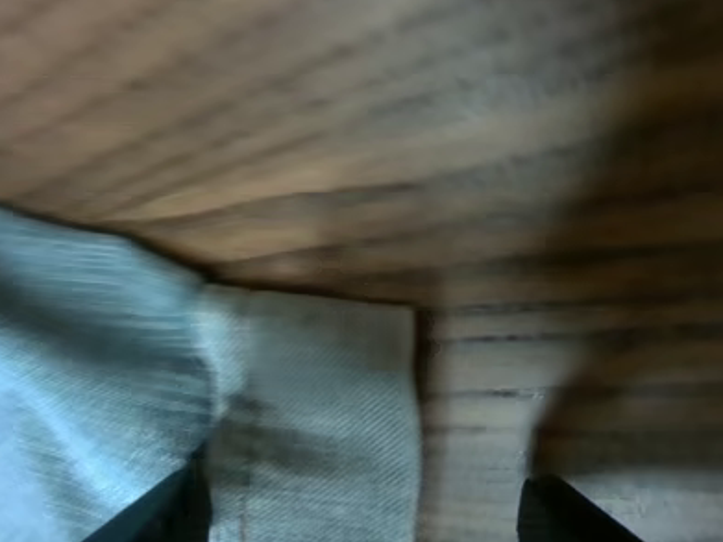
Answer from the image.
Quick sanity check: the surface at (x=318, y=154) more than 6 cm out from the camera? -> Yes.
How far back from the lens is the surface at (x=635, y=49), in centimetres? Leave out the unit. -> 7.3
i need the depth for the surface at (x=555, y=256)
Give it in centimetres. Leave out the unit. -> 8.6
